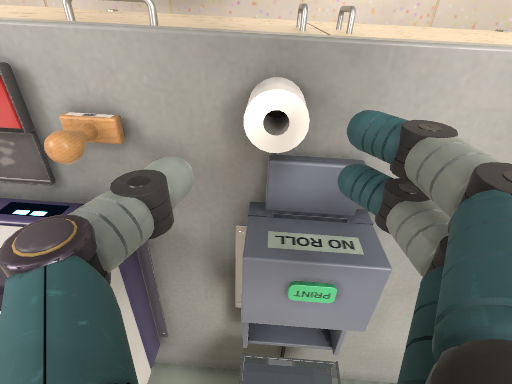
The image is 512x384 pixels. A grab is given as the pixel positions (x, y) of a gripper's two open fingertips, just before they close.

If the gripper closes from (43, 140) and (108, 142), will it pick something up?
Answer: Yes

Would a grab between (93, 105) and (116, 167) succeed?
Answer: No

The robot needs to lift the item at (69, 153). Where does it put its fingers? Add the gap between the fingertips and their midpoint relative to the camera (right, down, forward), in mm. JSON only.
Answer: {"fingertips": [[65, 106], [89, 169]], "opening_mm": 67, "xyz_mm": [-177, -52, 285]}

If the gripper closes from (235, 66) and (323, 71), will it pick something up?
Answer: No

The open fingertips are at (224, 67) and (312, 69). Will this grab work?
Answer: No

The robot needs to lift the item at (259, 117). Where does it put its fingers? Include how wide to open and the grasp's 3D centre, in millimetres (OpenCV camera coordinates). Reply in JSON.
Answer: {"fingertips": [[236, 113], [317, 111]], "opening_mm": 80, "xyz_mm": [20, -79, 285]}

